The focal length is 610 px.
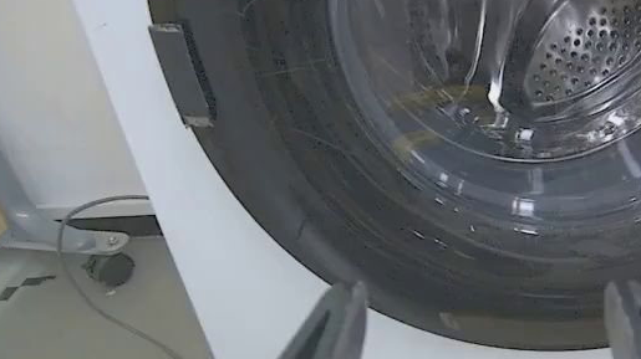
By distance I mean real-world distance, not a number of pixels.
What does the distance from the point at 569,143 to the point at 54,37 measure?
851 millimetres

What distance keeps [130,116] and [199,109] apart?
0.078m

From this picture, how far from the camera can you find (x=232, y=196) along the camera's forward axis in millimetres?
487

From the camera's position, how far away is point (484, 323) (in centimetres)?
45.6

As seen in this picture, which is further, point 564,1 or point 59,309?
point 59,309

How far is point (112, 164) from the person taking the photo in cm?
116.0

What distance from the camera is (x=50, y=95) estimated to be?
111.3 cm

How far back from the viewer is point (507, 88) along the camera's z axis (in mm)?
447

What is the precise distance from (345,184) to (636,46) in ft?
0.758

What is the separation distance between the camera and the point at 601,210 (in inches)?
16.97

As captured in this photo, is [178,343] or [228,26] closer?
[228,26]

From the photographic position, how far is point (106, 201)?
3.922 ft

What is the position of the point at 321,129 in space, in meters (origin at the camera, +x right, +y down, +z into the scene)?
(0.002, -0.032, 0.430)

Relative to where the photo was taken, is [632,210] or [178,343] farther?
[178,343]

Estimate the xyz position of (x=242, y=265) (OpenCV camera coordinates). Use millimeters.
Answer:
(-62, 70, 521)

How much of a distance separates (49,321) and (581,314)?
2.898 ft

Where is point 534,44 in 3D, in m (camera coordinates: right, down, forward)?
(0.149, -0.099, 0.429)

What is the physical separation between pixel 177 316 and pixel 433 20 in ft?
2.354

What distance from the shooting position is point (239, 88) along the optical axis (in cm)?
41.3

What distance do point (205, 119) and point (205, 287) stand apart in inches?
7.01

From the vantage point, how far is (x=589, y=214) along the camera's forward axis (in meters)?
0.433
